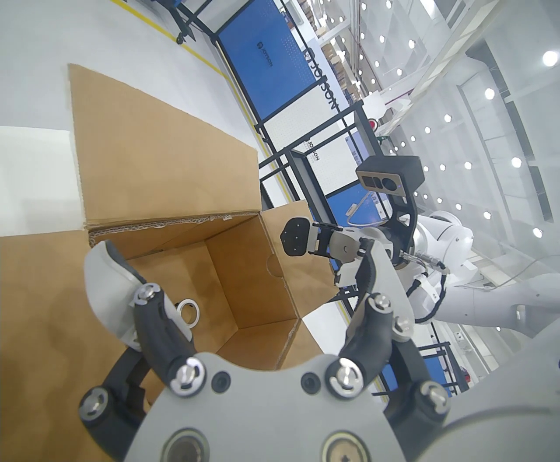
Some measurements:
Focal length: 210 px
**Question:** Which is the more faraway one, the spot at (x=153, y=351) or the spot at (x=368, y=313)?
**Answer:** the spot at (x=368, y=313)

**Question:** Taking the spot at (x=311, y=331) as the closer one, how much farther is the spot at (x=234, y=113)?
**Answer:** around 0.42 m

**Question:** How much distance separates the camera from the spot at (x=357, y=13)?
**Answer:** around 3.82 m

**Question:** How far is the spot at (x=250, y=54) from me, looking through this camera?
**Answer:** around 2.97 m

